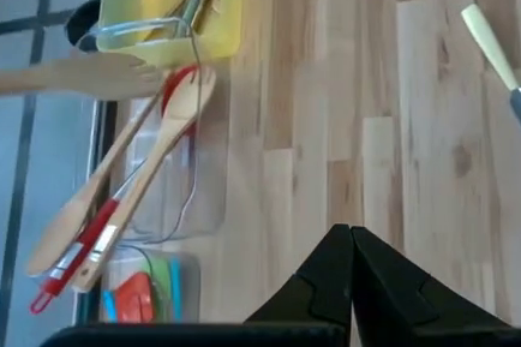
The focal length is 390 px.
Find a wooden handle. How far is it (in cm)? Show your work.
Pixel: (475, 22)
Edge pixels: (468, 8), (514, 88)
Apparent size = √((514 - 468)² + (88 - 8)²) = 92 px
Physical size ≈ 10.7 cm
Depth = focal length × physical size / apparent size = 390 × 10.7 / 92 = 45.4 cm
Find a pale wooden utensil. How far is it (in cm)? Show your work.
Pixel: (180, 114)
Edge pixels: (73, 286), (208, 68)
Apparent size = √((208 - 73)² + (286 - 68)²) = 256 px
Physical size ≈ 29.8 cm
Depth = focal length × physical size / apparent size = 390 × 29.8 / 256 = 45.4 cm
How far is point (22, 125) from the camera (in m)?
1.815
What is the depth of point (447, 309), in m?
0.062
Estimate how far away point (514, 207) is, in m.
0.405
